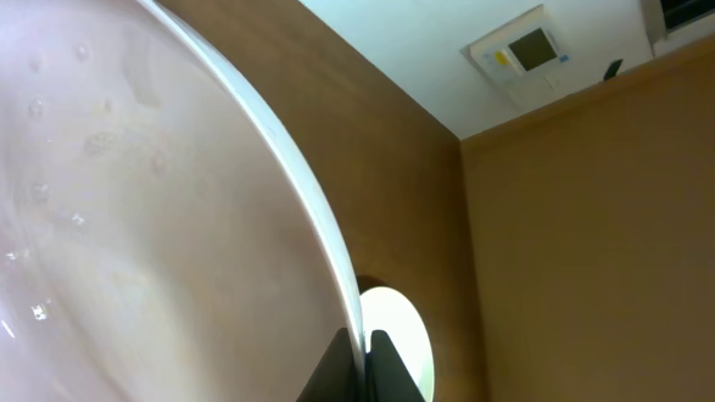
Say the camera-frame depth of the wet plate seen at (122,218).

Approximately 11 cm

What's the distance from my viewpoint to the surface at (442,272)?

Approximately 66 cm

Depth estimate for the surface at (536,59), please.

Approximately 65 cm

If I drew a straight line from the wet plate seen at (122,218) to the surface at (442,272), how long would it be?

Approximately 59 cm

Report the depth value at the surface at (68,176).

Approximately 11 cm

